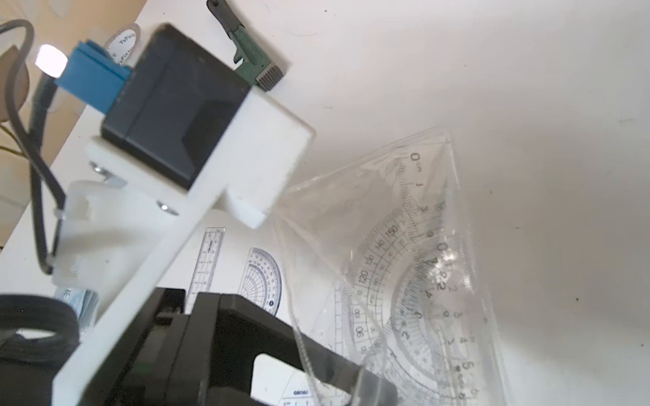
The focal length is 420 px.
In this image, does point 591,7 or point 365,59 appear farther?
point 365,59

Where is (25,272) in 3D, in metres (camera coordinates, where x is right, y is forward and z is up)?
(-0.415, 0.586, -0.090)

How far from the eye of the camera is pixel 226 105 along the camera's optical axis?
12.2 centimetres

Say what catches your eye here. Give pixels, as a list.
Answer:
- protractor (412,304)
- clear plastic pouch (456,212)

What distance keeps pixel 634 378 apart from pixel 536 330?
5.3 centimetres

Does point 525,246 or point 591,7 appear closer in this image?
point 525,246

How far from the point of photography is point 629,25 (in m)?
0.312

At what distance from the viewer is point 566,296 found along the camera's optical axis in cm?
26.1

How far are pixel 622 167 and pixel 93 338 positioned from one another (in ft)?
1.020

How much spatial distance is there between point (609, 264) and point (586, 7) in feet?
0.652

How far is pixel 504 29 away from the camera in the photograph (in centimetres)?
36.4

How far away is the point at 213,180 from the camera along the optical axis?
11.9cm

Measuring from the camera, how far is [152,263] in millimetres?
114

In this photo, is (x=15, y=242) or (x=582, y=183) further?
(x=15, y=242)

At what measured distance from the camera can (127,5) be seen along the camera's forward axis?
2.537 feet

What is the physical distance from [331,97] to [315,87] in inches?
1.07

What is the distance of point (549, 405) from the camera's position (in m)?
0.243

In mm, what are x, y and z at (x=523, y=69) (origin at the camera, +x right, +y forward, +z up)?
(160, 339, 100)
